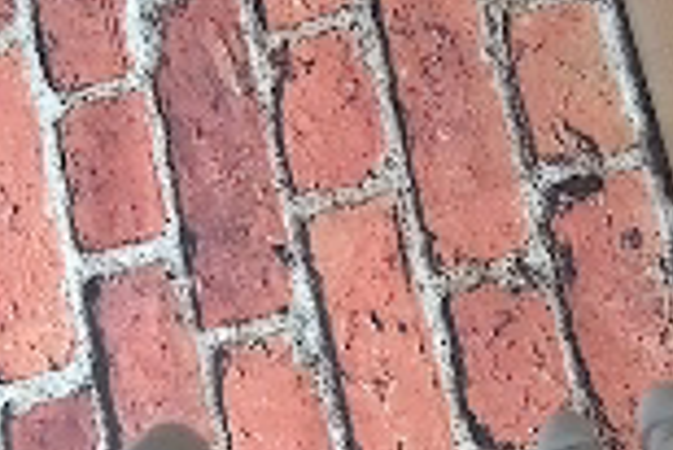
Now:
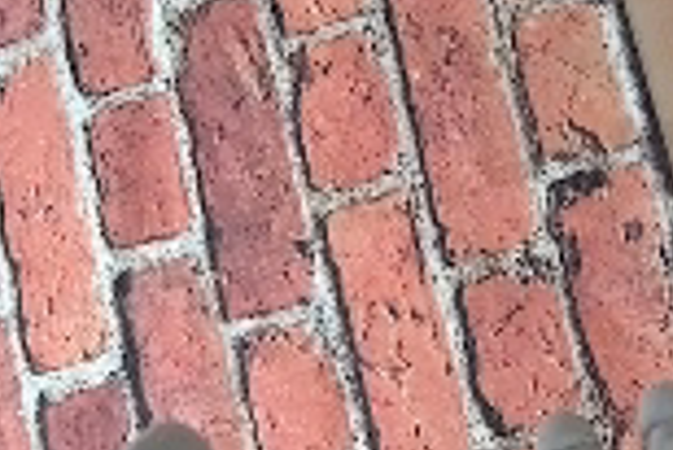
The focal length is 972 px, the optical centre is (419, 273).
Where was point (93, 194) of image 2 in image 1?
[63, 194]
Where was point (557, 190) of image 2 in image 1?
[550, 195]
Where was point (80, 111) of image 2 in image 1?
[51, 107]
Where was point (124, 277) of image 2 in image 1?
[94, 282]
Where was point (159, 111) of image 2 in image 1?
[134, 108]
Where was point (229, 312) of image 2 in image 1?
[205, 320]
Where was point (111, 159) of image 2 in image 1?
[82, 158]
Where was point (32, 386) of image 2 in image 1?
out of view
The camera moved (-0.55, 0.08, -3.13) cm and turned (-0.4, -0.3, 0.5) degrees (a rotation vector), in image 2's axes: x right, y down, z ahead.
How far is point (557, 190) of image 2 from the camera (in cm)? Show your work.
In image 1: (550, 195)
Lens distortion: small
With the camera's turn undone = (550, 195) rotated by (0.4, 0.3, -0.5) degrees = (555, 187)
Shift in y = 187 − 190 = -3 px, too small to triangulate
Depth by eye ≈ 58.3 cm
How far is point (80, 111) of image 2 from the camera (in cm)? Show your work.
In image 1: (51, 107)
Lens distortion: small, but non-square pixels can throw off triangulation
Depth by eye ≈ 62.6 cm
